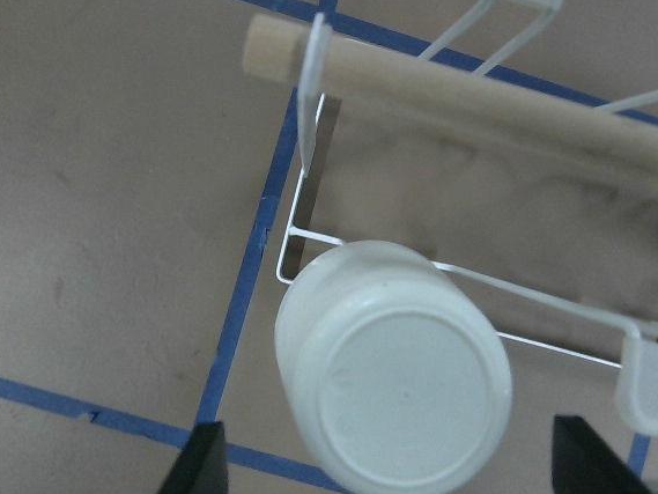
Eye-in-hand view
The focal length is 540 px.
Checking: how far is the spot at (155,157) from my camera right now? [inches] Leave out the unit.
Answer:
11.3
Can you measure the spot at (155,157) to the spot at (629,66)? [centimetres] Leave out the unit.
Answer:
26.6
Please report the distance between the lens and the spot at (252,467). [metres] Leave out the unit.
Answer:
0.291
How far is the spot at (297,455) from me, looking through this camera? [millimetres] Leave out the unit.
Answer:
292
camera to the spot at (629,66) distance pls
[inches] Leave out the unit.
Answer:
11.6
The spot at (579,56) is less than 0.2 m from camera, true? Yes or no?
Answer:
no
